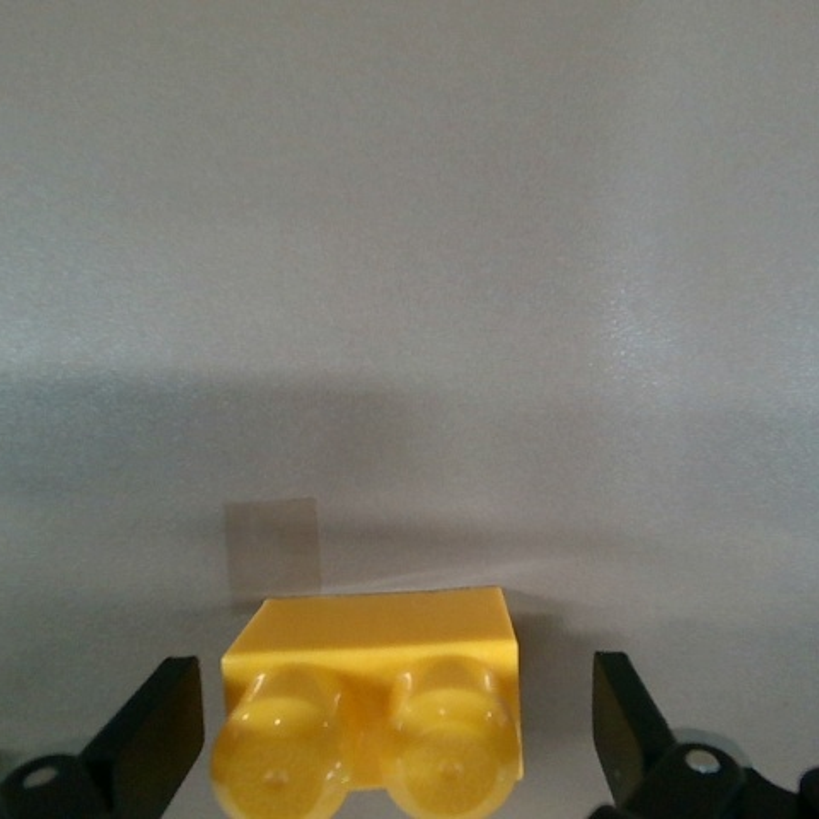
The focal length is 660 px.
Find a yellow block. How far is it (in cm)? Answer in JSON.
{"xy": [355, 691], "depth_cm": 13.9}
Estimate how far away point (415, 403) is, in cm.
17.4
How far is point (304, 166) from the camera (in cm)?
17.1
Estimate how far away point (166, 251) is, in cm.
17.1
